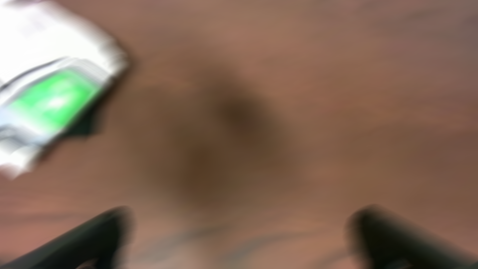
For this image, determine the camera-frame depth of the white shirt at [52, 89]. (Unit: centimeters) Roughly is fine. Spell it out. Twenty-six centimetres.
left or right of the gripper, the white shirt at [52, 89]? Left.
